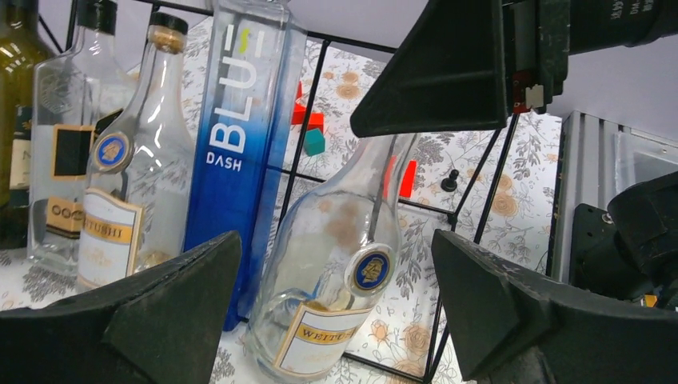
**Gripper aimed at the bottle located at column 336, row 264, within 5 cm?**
Nope

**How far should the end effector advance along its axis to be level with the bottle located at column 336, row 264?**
Approx. 1.4 in

